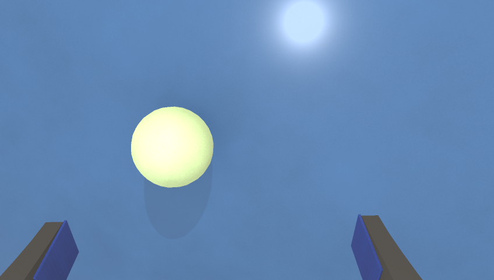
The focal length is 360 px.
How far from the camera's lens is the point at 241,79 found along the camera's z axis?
0.623 ft

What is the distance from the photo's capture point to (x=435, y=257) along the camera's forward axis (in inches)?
8.02

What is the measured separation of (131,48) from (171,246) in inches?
5.23

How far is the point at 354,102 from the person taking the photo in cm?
18.1

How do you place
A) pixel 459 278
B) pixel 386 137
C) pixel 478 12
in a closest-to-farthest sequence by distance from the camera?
pixel 478 12 < pixel 386 137 < pixel 459 278

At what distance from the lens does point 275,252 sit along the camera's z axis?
22.7cm

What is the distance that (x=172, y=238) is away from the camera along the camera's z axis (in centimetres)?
24.2

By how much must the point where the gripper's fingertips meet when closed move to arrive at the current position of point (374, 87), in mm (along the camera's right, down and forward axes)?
(76, -63, 37)

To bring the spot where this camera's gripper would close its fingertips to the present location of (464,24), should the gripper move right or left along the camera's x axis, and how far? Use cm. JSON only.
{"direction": "right", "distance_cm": 10.9}

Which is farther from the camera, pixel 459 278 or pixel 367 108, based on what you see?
pixel 459 278

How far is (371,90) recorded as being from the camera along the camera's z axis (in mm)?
177

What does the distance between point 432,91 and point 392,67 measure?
0.023 metres

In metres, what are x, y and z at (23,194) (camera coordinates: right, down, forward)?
(-0.162, 0.040, 0.258)

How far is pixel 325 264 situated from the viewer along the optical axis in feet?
0.729

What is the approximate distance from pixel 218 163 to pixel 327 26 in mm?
98

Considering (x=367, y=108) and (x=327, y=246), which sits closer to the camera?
(x=367, y=108)

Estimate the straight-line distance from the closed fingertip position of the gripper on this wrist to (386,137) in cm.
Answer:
10.3

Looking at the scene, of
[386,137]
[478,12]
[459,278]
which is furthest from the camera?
[459,278]

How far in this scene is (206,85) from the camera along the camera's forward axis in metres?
0.195

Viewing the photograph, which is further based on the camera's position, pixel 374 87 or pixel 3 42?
pixel 3 42

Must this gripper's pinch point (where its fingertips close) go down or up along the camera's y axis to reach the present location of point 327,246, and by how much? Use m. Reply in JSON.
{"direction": "down", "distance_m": 0.029}

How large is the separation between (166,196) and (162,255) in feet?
0.164

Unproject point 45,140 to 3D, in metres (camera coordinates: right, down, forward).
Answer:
(-0.133, 0.000, 0.235)

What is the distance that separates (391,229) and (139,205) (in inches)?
6.25

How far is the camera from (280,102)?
0.622 feet

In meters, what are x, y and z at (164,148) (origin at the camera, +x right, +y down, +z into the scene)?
(-0.039, 0.004, 0.168)

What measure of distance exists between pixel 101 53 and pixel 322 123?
0.428ft
